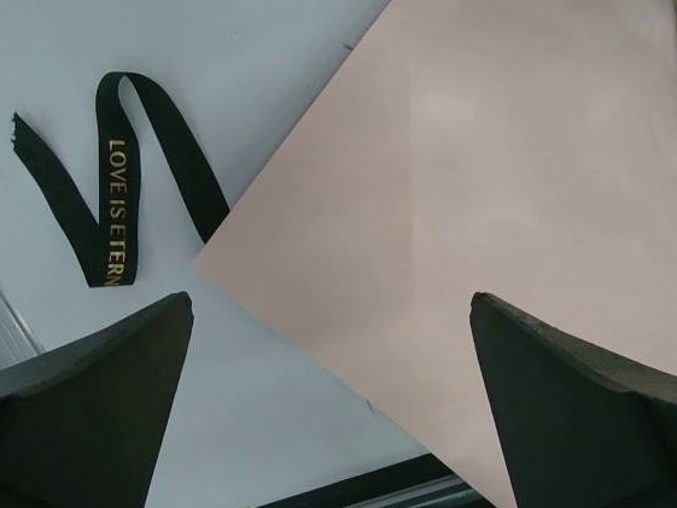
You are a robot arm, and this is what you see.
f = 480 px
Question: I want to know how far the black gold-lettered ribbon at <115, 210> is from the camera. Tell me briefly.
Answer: Measured from the camera, the black gold-lettered ribbon at <115, 210> is 11.7 in away.

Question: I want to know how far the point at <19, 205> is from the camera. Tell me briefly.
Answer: Measured from the camera, the point at <19, 205> is 12.3 in away.

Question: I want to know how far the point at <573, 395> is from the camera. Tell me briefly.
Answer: Measured from the camera, the point at <573, 395> is 3.4 in away.

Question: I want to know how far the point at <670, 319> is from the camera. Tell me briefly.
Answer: Measured from the camera, the point at <670, 319> is 11.5 in away.

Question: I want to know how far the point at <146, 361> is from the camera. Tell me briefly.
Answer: Measured from the camera, the point at <146, 361> is 4.5 in away.

